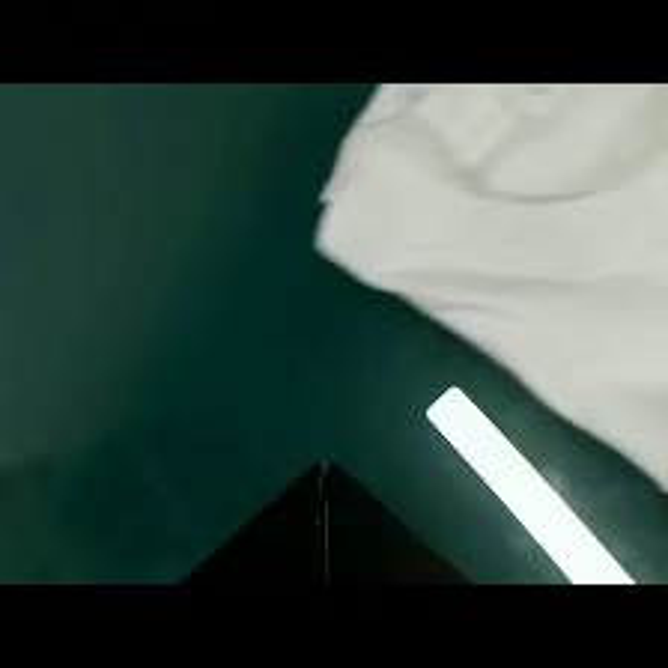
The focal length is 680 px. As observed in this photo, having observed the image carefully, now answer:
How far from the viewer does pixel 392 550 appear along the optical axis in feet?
0.385

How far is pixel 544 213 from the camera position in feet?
1.052

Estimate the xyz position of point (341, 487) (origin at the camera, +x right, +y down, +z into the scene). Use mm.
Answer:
(11, 26, 150)

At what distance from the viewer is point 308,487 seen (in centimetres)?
14.9

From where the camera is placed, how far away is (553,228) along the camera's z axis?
320 mm

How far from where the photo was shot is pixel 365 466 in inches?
15.22

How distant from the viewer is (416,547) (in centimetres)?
11.9

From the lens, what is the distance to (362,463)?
1.271 feet

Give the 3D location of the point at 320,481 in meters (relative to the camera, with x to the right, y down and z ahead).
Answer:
(0.007, 0.025, 0.153)

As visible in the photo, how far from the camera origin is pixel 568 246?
31.8 centimetres

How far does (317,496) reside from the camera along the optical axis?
0.477 feet
